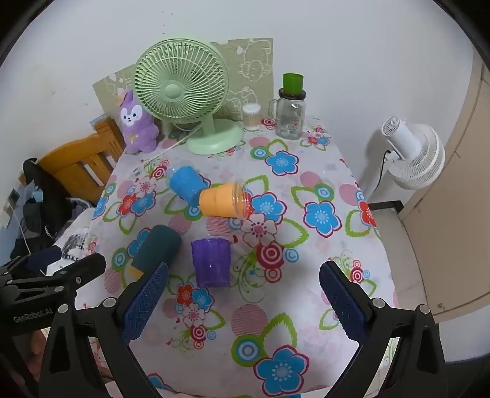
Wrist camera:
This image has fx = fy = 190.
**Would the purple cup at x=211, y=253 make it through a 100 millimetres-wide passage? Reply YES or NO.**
YES

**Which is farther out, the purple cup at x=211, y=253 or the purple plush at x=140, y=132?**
the purple plush

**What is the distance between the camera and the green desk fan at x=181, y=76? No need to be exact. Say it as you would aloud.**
two hundred seventy-nine millimetres

